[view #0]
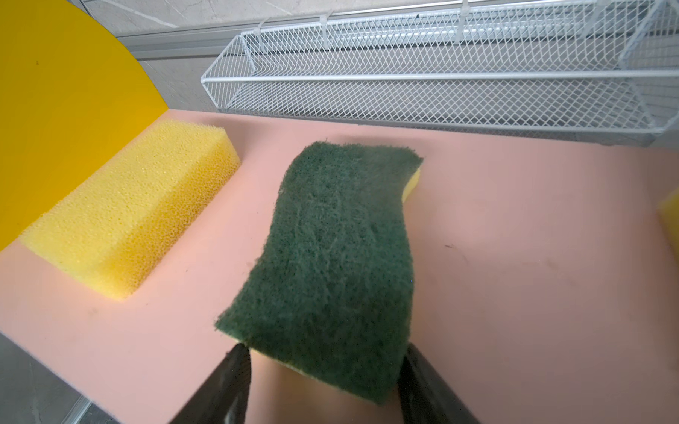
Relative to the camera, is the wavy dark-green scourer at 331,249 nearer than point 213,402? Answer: No
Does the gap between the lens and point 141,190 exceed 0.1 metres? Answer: Yes
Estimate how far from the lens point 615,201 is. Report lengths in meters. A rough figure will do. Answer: 0.13 metres
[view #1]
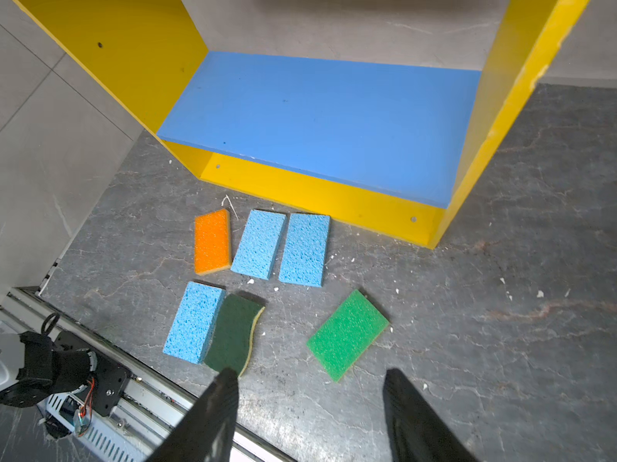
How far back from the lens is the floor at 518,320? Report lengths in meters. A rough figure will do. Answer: 0.36 metres
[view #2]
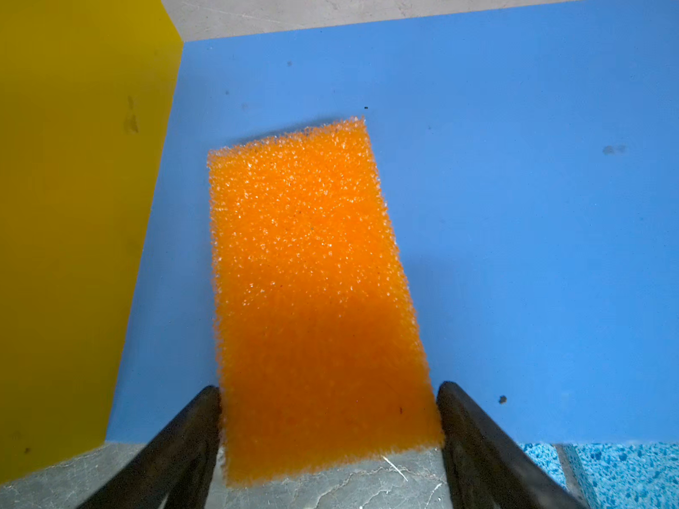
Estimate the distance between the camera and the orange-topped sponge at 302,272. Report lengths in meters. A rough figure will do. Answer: 0.10 metres
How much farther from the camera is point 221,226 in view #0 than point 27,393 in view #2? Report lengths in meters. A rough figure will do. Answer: 0.07 metres
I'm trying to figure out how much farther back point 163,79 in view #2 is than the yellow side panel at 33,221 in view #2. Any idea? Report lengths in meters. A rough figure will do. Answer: 0.06 metres
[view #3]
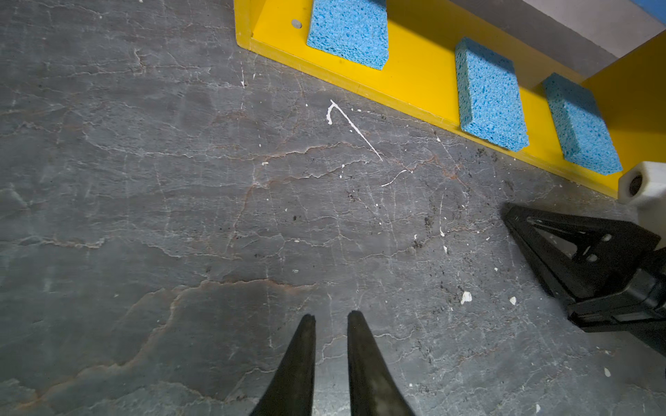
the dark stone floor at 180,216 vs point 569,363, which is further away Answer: Point 569,363
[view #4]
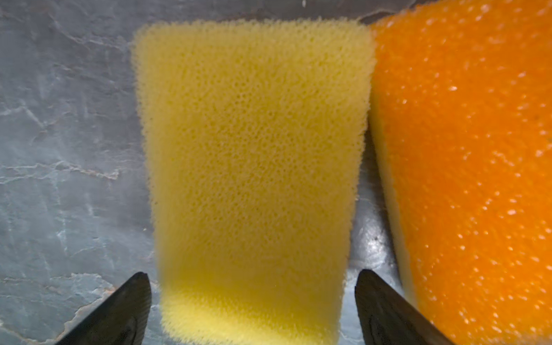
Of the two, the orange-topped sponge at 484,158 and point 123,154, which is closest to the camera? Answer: The orange-topped sponge at 484,158
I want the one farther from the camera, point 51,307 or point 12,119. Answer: Point 51,307
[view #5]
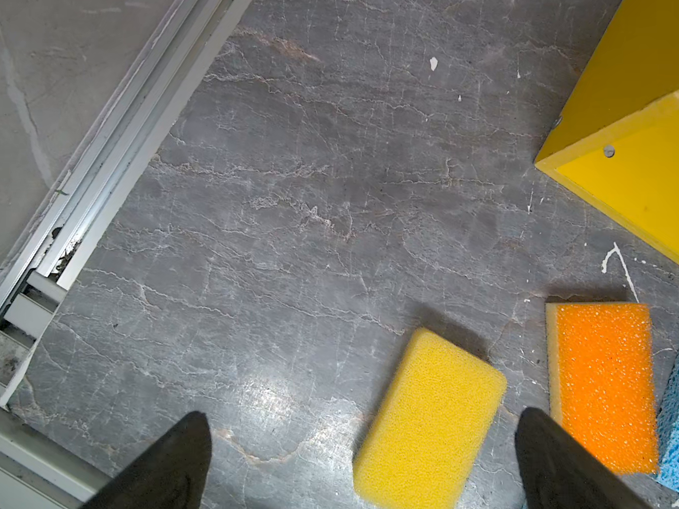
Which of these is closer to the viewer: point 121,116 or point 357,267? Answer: Point 357,267
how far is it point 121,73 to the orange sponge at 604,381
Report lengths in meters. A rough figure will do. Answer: 0.46 metres
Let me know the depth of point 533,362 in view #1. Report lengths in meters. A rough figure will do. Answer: 0.34 metres
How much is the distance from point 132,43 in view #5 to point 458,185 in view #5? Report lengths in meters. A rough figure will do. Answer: 0.31 metres
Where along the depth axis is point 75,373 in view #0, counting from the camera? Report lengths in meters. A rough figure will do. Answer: 0.11 metres
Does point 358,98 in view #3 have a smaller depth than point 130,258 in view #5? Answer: Yes
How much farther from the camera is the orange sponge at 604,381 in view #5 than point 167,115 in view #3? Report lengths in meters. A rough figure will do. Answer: 0.07 metres
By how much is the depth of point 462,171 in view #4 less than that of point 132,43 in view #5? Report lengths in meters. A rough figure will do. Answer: 0.23 metres
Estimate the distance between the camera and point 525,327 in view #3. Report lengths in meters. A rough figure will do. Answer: 0.20 metres
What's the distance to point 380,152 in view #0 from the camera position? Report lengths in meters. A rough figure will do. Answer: 0.14 metres
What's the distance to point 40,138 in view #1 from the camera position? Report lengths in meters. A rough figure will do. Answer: 0.60 metres
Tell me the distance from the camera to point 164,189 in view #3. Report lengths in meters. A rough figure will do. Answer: 0.15 metres
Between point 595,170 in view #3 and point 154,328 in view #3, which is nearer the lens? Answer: Point 154,328 in view #3
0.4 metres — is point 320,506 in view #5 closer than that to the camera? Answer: Yes
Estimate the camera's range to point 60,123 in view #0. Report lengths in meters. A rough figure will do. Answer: 0.18 metres
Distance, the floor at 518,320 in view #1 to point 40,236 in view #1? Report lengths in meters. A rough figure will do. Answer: 1.00 metres
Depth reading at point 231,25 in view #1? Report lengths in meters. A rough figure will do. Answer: 0.67 metres
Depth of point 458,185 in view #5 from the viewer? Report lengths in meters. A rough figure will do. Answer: 0.26 metres
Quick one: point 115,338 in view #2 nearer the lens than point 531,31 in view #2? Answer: Yes
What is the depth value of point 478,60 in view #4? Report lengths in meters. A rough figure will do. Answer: 0.07 metres
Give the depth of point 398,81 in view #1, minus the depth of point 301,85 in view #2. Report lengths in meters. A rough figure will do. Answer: 0.23 metres
